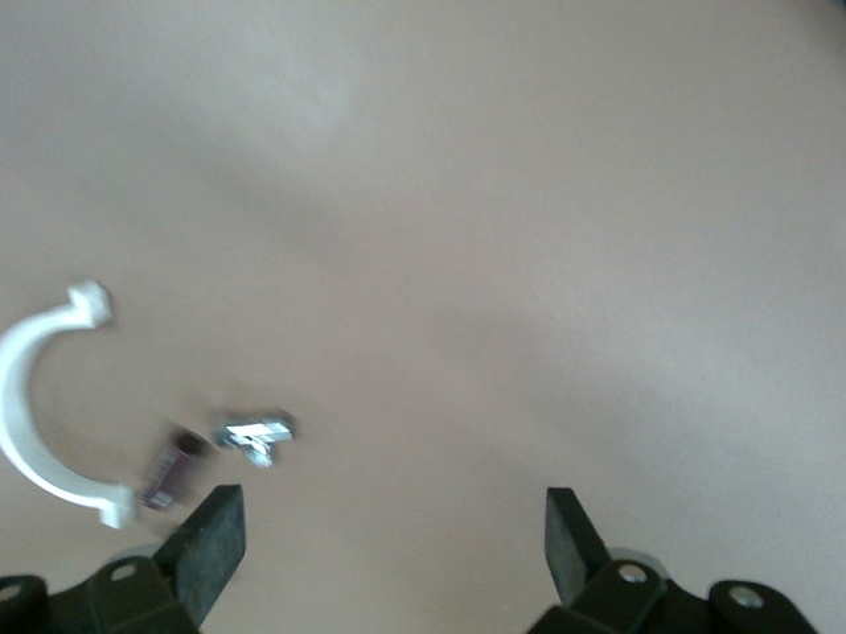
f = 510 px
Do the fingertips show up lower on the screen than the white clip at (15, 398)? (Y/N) Y
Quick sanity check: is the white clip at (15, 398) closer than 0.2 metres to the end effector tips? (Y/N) N
